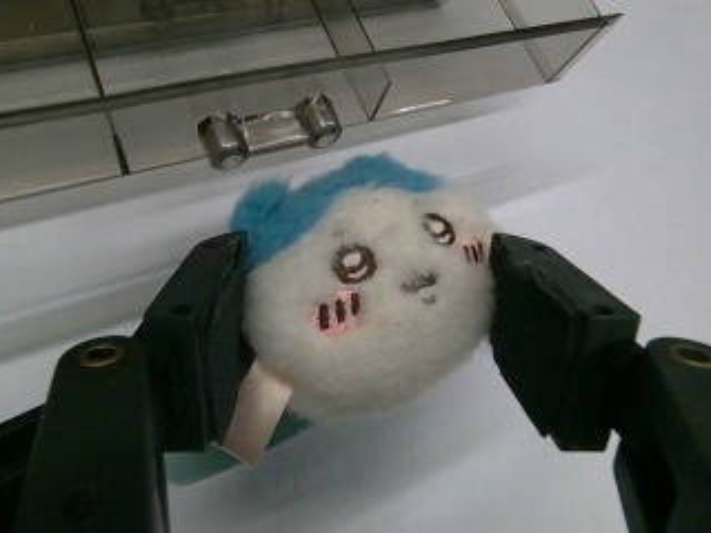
Answer this for the image: the surface at (418,203) closer to the camera than the surface at (416,61)? (Y/N)
Y.
Estimate the distance that separates the small round white plush toy at pixel (367,294) and the surface at (683,294).
Roughly 165 mm.
Find the real distance, not the image one, between the surface at (416,303) and the surface at (416,61).
Roughly 72 mm.
Any idea how far the surface at (7,265) is from the surface at (418,203)?
Roughly 121 mm.
Determine whether the surface at (7,265) or the small round white plush toy at pixel (367,294) is closer to the camera.
The small round white plush toy at pixel (367,294).
In this picture, how far from the camera is the surface at (416,303)?
Roughly 80 mm.
In this picture, how far from the camera is the surface at (636,163)?
Roughly 211 mm.
